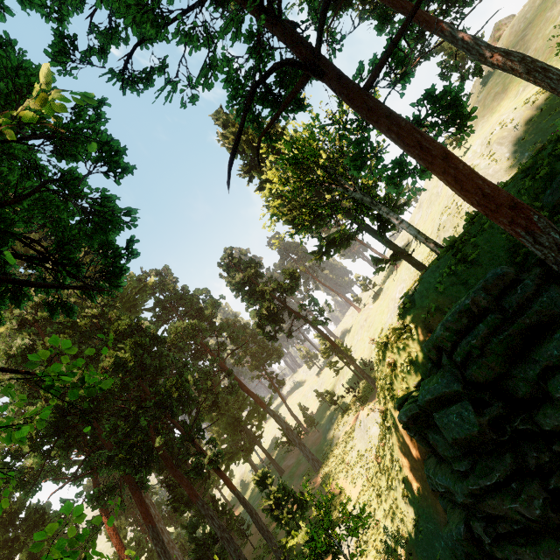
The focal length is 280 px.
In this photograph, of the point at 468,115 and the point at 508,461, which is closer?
the point at 508,461

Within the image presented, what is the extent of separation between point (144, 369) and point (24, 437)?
2462 centimetres

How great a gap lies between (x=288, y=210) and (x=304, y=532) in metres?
22.5

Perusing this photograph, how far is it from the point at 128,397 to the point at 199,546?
42.0 ft

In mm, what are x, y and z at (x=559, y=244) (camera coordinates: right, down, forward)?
(5429, -688, 5438)

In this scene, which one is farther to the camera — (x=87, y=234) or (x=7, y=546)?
(x=7, y=546)

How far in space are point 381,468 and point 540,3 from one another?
64222mm

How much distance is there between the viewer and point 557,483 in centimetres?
654

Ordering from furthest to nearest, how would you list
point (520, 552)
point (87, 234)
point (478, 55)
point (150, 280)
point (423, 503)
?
point (150, 280), point (478, 55), point (423, 503), point (87, 234), point (520, 552)

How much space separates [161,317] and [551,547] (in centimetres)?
4127

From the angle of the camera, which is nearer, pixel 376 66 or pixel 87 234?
pixel 376 66

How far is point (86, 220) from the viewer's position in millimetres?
9359

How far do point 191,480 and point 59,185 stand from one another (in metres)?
29.0

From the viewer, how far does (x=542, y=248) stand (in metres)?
5.64

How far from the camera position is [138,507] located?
20062 mm

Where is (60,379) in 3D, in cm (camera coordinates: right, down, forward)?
(-291, 132, 371)

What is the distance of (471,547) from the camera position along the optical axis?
26.9 feet

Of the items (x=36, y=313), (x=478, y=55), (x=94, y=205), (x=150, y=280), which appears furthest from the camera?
(x=150, y=280)

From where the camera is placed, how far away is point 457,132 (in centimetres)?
898

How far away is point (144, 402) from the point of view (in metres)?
25.8

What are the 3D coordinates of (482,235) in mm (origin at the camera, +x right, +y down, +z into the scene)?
(7590, -1656, 10492)

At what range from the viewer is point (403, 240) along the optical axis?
2411 inches

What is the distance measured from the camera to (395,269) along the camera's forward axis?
182 ft
